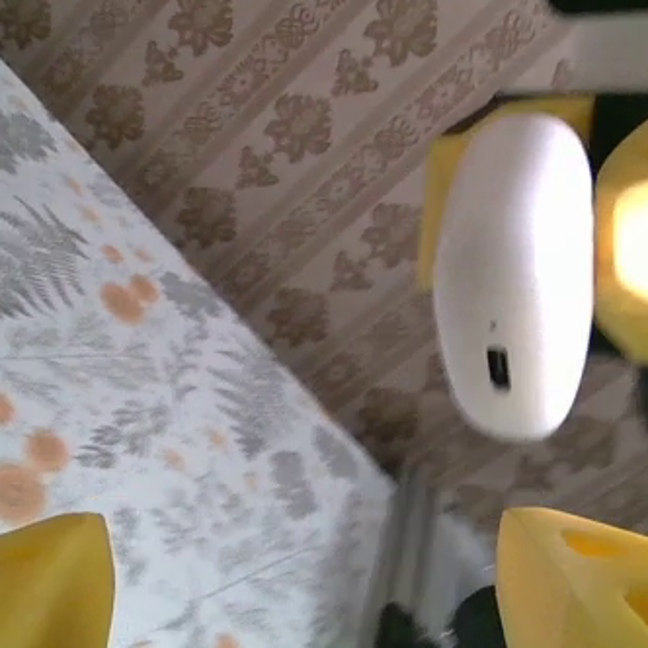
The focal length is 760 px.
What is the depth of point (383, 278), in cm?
76.4
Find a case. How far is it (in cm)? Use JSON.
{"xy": [514, 276], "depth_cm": 10.3}
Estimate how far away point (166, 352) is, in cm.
61.8
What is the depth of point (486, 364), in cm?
11.0
